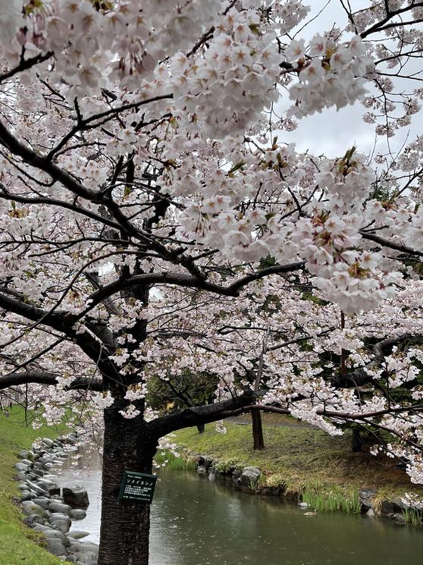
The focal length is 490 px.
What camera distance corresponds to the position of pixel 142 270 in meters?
4.93

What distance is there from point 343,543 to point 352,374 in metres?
8.27

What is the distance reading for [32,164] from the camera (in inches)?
77.3

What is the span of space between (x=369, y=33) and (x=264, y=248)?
79.9 inches

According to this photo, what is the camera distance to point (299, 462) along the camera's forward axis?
16.8m

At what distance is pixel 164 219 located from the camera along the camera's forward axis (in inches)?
192

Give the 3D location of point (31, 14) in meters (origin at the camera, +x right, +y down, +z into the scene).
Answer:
(-0.52, -0.77, 1.46)

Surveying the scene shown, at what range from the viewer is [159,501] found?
45.8ft

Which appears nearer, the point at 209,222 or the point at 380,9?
the point at 209,222

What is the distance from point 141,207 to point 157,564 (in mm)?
7910

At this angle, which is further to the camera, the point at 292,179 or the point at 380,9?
the point at 380,9

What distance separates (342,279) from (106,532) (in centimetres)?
346

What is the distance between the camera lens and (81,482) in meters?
15.2

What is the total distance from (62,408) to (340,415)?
20.1 feet

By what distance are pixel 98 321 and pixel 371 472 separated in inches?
510

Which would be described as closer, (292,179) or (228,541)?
(292,179)

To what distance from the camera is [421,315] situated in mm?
5580

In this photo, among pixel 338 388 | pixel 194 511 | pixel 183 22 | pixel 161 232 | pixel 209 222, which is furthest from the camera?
pixel 194 511

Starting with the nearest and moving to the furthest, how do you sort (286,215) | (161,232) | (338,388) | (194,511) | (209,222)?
(209,222) → (286,215) → (161,232) → (338,388) → (194,511)

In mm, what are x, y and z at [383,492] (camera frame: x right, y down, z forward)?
(4682, 5704, 13159)

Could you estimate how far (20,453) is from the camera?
16.4 m

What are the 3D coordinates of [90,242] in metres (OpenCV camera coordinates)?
(-1.00, -0.33, 4.09)

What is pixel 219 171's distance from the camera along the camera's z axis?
248cm
